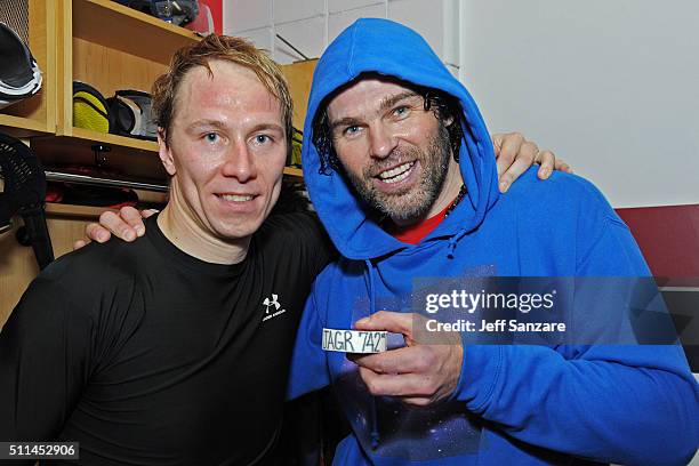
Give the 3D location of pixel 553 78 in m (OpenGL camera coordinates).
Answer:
(0.61, 0.46, -1.95)

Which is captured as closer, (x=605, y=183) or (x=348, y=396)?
(x=348, y=396)

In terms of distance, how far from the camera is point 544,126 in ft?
6.42

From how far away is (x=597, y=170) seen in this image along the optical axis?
1868 millimetres

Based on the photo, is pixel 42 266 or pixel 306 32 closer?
pixel 42 266

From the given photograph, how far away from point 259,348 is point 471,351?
0.49 metres

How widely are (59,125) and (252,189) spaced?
597mm

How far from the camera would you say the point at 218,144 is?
1.16 meters

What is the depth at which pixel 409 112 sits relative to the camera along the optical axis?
120 cm

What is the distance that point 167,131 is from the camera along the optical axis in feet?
4.00

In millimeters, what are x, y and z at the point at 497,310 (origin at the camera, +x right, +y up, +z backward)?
(252, -131, -1110)

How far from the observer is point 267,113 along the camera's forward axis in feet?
3.85

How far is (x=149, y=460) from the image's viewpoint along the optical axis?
108 centimetres

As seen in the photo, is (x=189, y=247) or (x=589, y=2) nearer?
(x=189, y=247)

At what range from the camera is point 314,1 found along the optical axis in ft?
7.78

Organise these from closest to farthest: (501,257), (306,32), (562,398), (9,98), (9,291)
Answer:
(562,398), (501,257), (9,98), (9,291), (306,32)

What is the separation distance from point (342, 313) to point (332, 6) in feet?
4.70

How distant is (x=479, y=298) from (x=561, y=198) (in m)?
0.22

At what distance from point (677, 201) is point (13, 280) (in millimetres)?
1780

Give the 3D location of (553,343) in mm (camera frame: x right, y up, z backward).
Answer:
(337, -182, -1078)

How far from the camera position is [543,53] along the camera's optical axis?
196cm

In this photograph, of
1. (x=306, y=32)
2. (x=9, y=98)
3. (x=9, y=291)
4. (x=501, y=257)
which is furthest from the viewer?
(x=306, y=32)

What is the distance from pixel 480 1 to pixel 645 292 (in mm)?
1350
